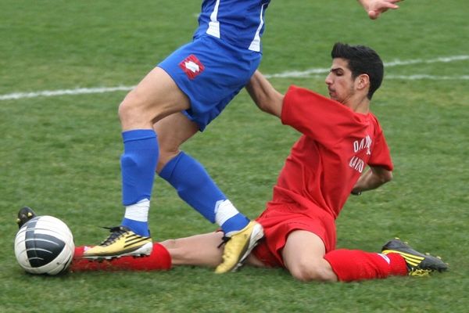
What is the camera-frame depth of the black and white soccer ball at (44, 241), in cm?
910.2
